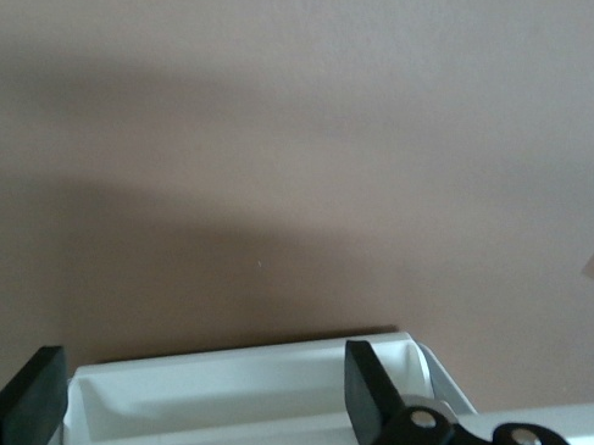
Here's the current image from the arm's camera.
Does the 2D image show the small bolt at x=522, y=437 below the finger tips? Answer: yes
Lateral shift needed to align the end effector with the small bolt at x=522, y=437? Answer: right: 68 mm
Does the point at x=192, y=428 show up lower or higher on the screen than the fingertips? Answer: lower
